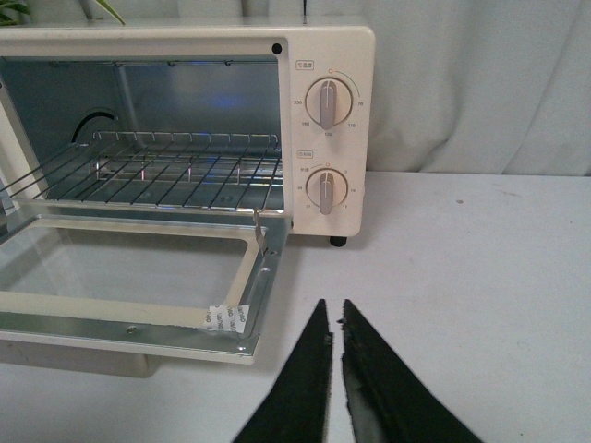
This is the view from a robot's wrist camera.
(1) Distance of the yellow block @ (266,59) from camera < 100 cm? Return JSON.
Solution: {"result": null}
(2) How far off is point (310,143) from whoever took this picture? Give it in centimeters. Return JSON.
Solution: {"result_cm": 29.7}
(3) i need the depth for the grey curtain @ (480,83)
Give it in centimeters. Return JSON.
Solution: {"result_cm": 44.8}
